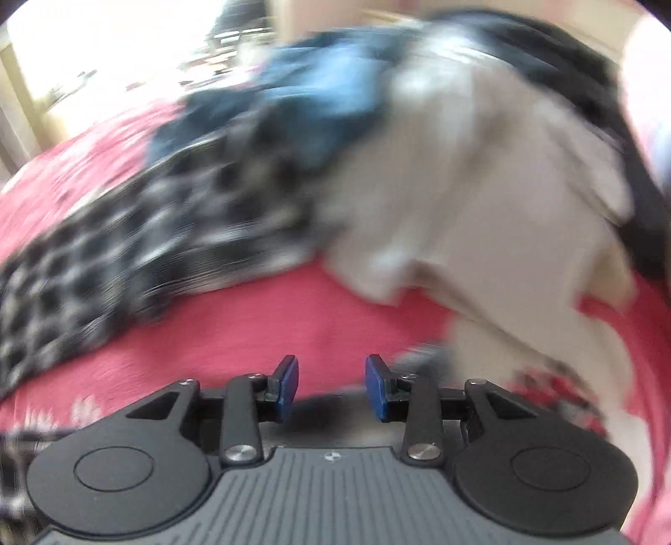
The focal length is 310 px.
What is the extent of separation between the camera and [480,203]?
0.615 ft

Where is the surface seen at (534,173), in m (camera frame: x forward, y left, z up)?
(0.179, -0.144, 0.080)

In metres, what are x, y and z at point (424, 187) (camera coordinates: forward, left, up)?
(0.196, -0.062, 0.066)

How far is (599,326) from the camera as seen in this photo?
0.632 feet

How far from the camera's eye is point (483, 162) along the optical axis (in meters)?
0.184

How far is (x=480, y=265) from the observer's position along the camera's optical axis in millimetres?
193

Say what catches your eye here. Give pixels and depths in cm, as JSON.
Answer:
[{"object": "red bedspread", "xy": [260, 323], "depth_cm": 21.5}, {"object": "plaid shirt", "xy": [139, 234], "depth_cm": 25.1}]

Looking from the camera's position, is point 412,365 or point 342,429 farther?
point 412,365

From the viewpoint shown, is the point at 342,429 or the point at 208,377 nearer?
the point at 342,429

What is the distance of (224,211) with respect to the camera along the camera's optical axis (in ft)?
0.869

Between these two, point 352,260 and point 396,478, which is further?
point 352,260

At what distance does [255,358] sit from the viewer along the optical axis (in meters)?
0.200

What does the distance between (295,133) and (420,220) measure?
13.6cm

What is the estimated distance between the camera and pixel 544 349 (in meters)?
0.189

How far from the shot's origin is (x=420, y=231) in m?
0.198

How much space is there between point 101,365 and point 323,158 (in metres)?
0.249

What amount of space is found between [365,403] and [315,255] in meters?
0.125

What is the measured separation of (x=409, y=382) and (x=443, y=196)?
0.142 meters
